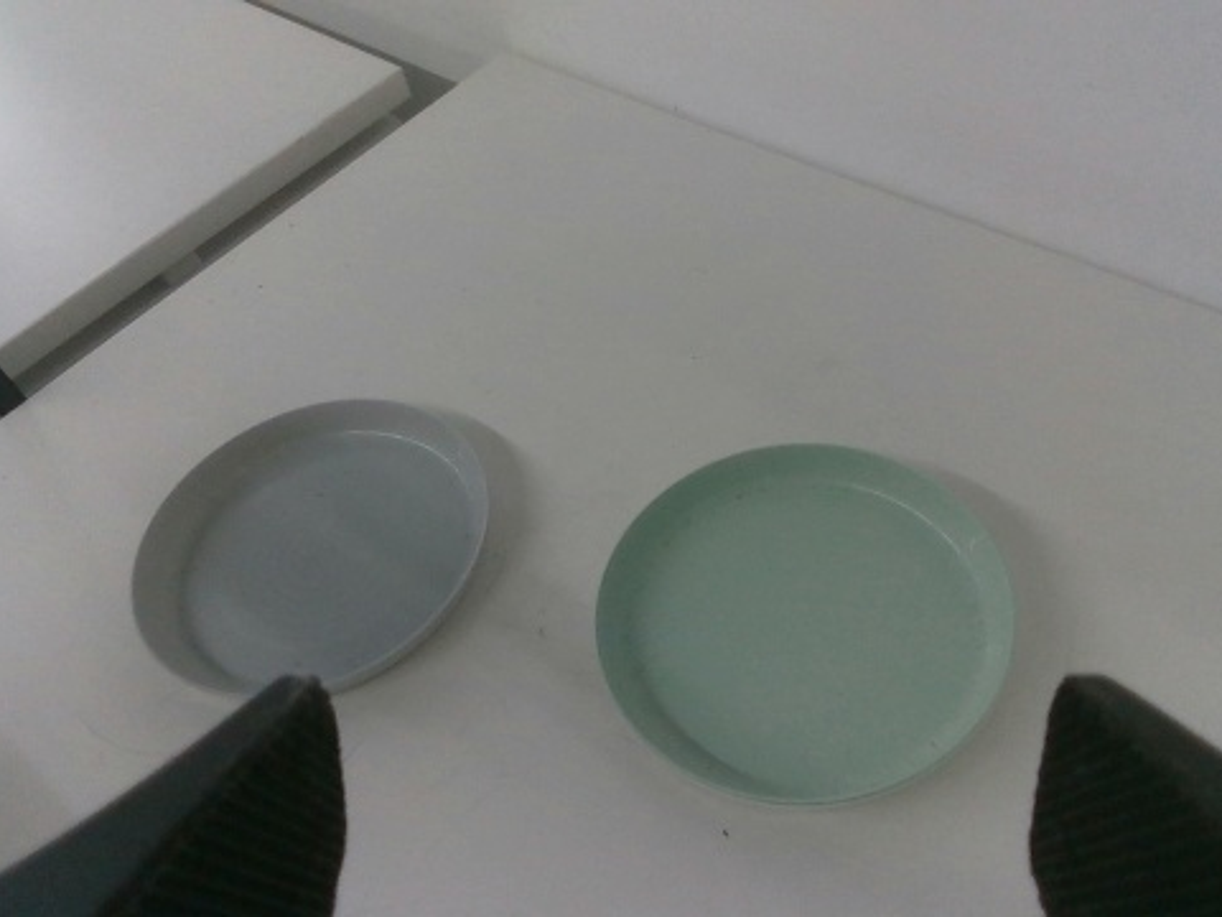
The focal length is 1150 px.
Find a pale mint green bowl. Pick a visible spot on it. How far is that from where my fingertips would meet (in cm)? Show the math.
Where the fingertips would meet: pixel (693, 763), depth ≈ 11.9 cm
Pale mint green bowl: pixel (808, 602), depth ≈ 53.2 cm
Ahead = object depth − fingertip depth = 53.2 − 11.9 = 41.3 cm
Right of the fingertips ≈ 7.6 cm
Down from the fingertips ≈ 3.6 cm
Total distance = √(ahead² + right² + down²) = √(41.3² + 7.6² + 3.6²) = 42.1 cm
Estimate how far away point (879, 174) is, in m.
0.706
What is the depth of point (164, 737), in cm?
54.8
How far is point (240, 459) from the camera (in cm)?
64.0
